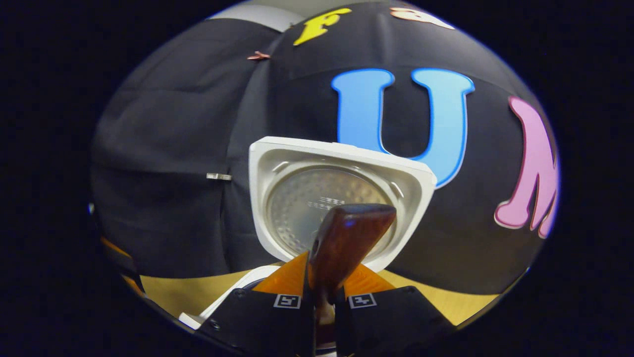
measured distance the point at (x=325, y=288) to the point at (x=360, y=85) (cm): 38.9
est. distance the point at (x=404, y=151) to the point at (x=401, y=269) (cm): 38.4
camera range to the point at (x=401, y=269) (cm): 36.3
